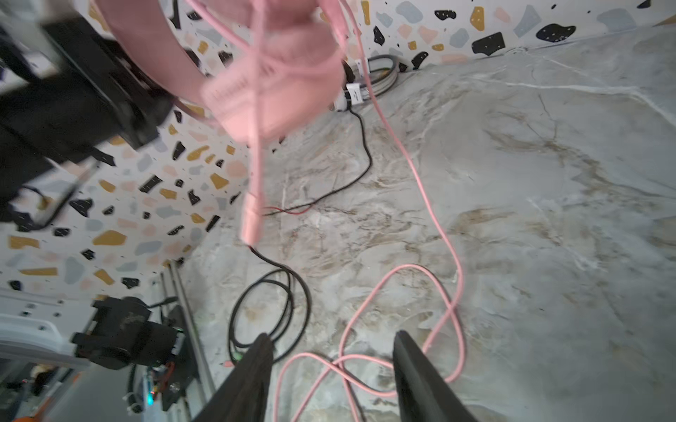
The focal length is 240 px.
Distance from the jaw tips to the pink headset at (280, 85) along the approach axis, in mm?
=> Still 88 mm.
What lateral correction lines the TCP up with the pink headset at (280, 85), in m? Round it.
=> Just about 0.03 m left.
